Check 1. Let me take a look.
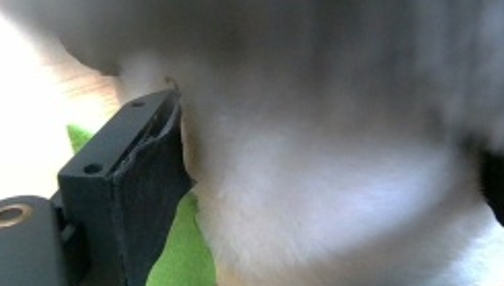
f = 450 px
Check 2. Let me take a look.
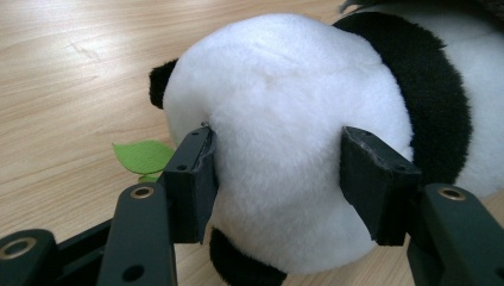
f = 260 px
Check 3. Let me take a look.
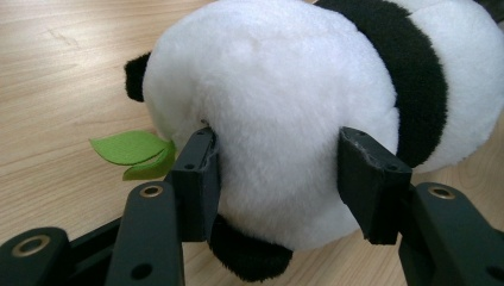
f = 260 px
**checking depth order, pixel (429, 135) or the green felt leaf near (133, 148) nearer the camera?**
pixel (429, 135)

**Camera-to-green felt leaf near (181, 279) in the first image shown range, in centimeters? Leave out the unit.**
10.4

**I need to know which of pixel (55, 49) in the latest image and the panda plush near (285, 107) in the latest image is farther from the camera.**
pixel (55, 49) in the latest image

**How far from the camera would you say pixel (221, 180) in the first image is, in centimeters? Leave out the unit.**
9.5

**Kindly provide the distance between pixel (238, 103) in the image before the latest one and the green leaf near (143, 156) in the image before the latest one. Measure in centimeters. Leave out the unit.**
12.1

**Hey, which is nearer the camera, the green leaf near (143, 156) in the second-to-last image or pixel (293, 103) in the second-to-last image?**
pixel (293, 103) in the second-to-last image

